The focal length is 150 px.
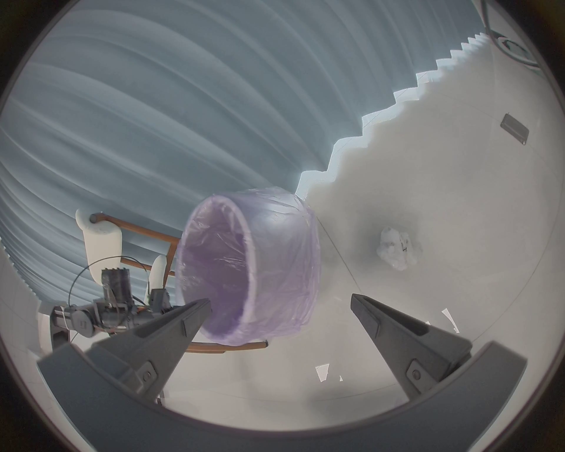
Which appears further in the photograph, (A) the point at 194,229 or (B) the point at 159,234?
(B) the point at 159,234

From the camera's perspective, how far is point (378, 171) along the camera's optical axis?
436mm

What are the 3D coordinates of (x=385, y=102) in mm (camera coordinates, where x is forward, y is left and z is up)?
(430, -413, 491)

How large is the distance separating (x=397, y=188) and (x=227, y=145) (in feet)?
1.751

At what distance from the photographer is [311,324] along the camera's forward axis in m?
0.441

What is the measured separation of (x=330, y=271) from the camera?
0.460 meters

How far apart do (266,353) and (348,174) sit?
2.530 feet

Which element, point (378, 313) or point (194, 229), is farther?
point (194, 229)

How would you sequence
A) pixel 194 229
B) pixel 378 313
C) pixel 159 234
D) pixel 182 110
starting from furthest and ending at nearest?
pixel 159 234
pixel 182 110
pixel 194 229
pixel 378 313

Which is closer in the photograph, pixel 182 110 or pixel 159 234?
pixel 182 110

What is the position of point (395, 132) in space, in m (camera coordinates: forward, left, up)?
(0.416, -0.408, 0.335)

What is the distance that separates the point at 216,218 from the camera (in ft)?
0.842

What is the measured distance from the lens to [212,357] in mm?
757

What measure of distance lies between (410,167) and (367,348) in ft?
1.732

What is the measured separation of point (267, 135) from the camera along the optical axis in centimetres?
50.3

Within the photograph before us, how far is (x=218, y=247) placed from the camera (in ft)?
0.999

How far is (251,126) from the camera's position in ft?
1.528

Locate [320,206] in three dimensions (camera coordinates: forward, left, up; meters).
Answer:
(0.571, -0.146, 0.073)

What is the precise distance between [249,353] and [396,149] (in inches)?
39.72

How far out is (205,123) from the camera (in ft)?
1.220

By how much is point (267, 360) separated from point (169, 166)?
811 mm

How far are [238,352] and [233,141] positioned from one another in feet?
3.088

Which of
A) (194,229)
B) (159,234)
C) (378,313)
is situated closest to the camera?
(378,313)
